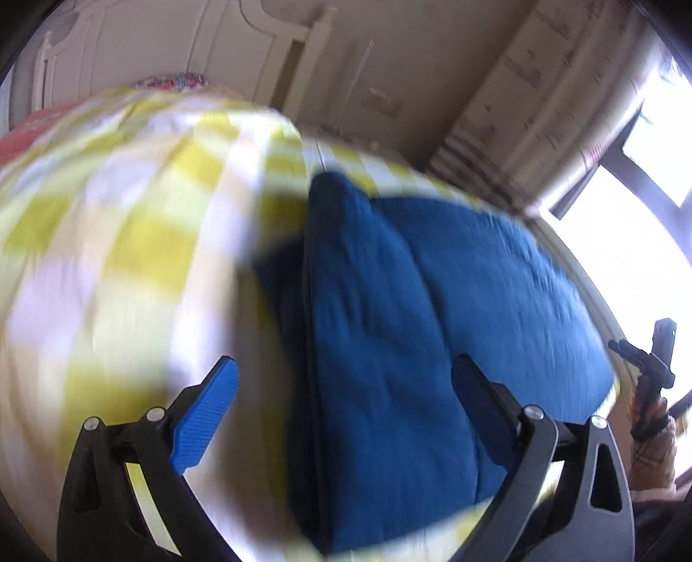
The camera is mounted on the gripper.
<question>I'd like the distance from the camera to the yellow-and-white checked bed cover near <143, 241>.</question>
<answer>13.1cm</answer>
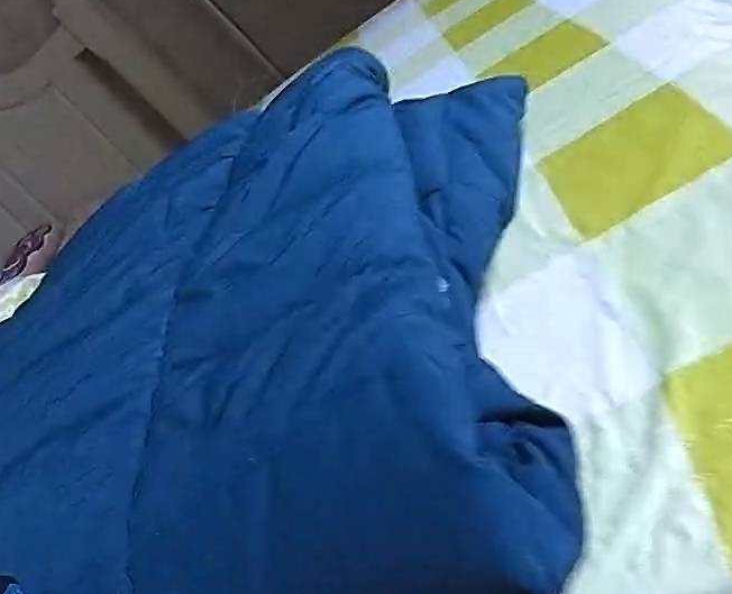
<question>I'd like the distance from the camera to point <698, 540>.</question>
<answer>10.2cm</answer>
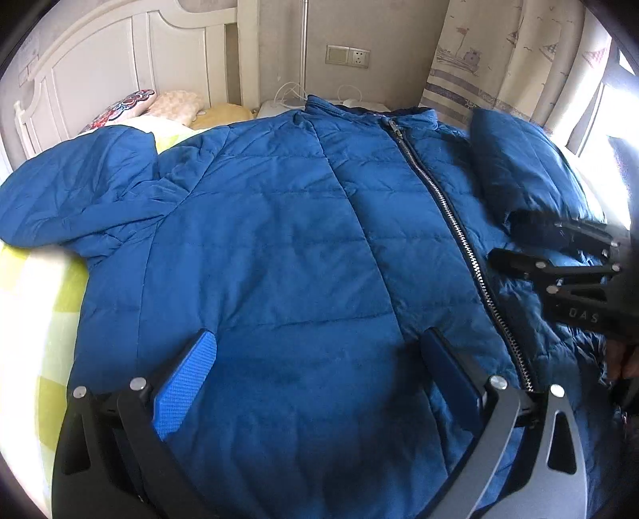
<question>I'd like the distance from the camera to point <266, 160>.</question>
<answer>19.7cm</answer>
